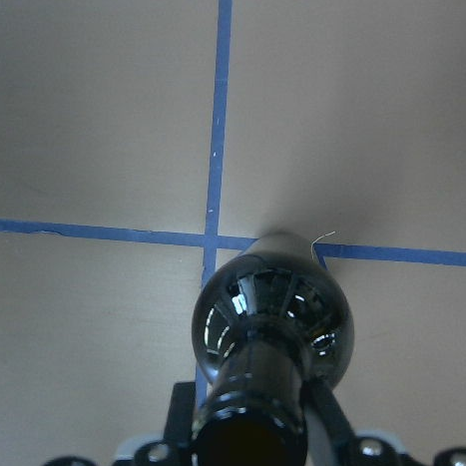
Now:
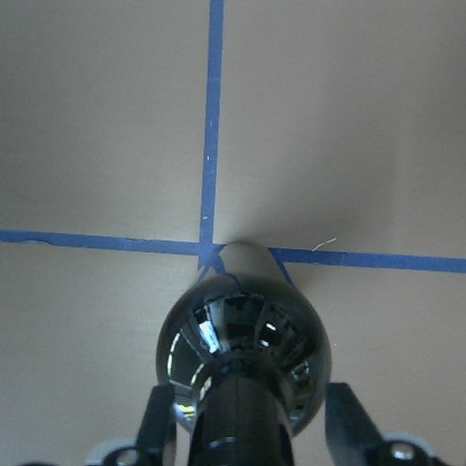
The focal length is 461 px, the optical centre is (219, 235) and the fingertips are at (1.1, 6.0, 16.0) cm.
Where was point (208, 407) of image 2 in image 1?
[229, 366]
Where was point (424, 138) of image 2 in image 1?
[422, 137]
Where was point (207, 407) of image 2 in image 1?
[228, 366]
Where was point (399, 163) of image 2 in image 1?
[399, 160]
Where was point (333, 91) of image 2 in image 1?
[337, 91]
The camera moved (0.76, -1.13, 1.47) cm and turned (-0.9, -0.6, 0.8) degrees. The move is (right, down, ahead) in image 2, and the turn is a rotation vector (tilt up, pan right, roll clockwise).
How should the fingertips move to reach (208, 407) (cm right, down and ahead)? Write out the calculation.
Same point in image 1: (229, 366)
Lens distortion: small
With the camera's turn undone = (229, 366) rotated by (0.9, 0.6, -0.8) degrees = (236, 358)
Shift in y = 358 - 407 = -49 px
Pixels from centre = 358 - 235 = 123 px
Depth = (focal length · move down - pixels from centre · move ahead) / shift = (461 · (-1.13) - 123 · 1.47) / (-49) = (-520.93 - 180.81) / (-49) = -701.74 / (-49) = 14.3 cm
Right of the camera = (x - centre x) · depth / focal length = (208 - 219) · 14.3 / 461 = -0.3 cm
Down from the camera = (y - centre y) · depth / focal length = (407 - 235) · 14.3 / 461 = 5.3 cm
Offset = (right, down, depth) - fingertips = (-0.3, 5.3, 14.3) - (1.1, 6.0, 16.0) = (-1.4, -0.7, -1.7) cm
Would closing now pinch that exact spot? yes
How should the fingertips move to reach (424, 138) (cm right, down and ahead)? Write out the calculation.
Same point in image 1: (422, 137)
Lens distortion: small
With the camera's turn undone = (422, 137) rotated by (0.9, 0.6, -0.8) degrees = (427, 126)
Shift in y = 126 - 138 = -12 px
Pixels from centre = 126 - 235 = -109 px
Depth = (focal length · move down - pixels from centre · move ahead) / shift = (461 · (-1.13) - (-109) · 1.47) / (-12) = (-520.93 - (-160.23)) / (-12) = -360.7 / (-12) = 30.1 cm
Right of the camera = (x - centre x) · depth / focal length = (424 - 219) · 30.1 / 461 = 13.4 cm
Down from the camera = (y - centre y) · depth / focal length = (138 - 235) · 30.1 / 461 = -6.3 cm
Offset = (right, down, depth) - fingertips = (13.4, -6.3, 30.1) - (1.1, 6.0, 16.0) = (12.3, -12.3, 14.1) cm
Would closing now pinch that exact spot? no
